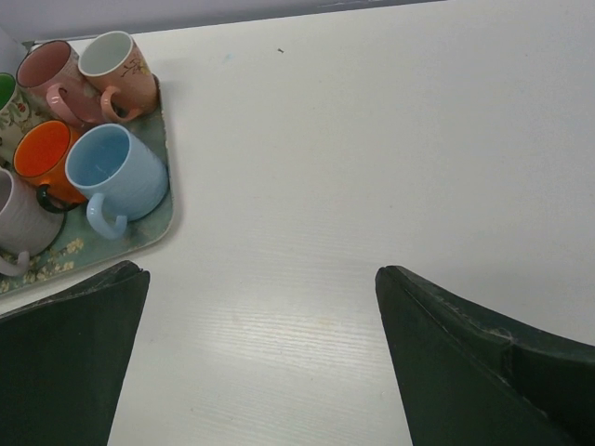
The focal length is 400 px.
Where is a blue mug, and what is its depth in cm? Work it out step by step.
Location: (119, 172)
Edge pixels: (82, 137), (144, 216)
Size in the image = sqrt((144 - 82)**2 + (216 - 137)**2) = 100 px
Real size ~ 12.3 cm
Depth = focal length * real size / size in the image = 400 * 12.3 / 100 = 49.2 cm
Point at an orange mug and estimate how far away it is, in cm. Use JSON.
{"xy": [47, 156], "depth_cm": 50.7}
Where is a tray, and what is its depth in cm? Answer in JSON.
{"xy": [154, 220], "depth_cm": 51.7}
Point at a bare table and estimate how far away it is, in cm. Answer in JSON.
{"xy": [262, 275], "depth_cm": 45.0}
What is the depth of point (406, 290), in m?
0.118
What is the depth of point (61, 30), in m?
0.765
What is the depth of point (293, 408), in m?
0.384
